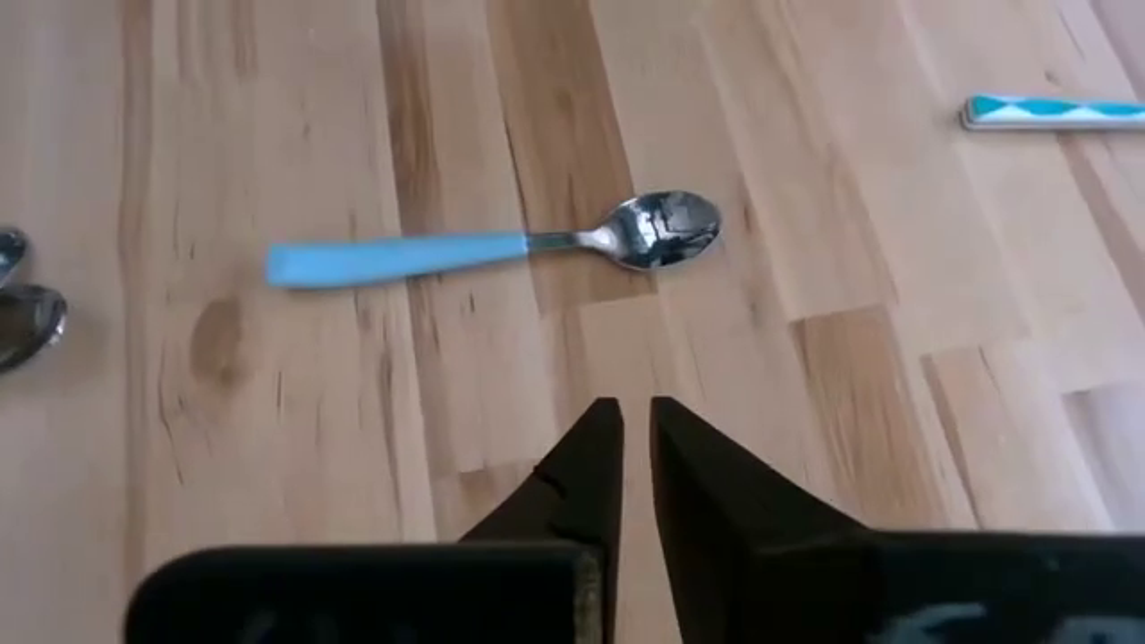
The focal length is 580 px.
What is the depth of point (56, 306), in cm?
19.2
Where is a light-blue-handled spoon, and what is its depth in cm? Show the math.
Pixel: (657, 231)
Endpoints: (269, 283), (719, 221)
Apparent span = sqrt((719 - 269)**2 + (283 - 221)**2) = 454 px
True span ~ 15.8 cm
Distance = focal length * true span / apparent span = 580 * 15.8 / 454 = 20.2 cm
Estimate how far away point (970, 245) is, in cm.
22.1
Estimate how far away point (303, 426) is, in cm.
18.9
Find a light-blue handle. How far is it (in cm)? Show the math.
Pixel: (360, 262)
Endpoints: (266, 268), (527, 253)
Apparent span = sqrt((527 - 266)**2 + (268 - 253)**2) = 261 px
True span ~ 8.8 cm
Distance = focal length * true span / apparent span = 580 * 8.8 / 261 = 19.6 cm
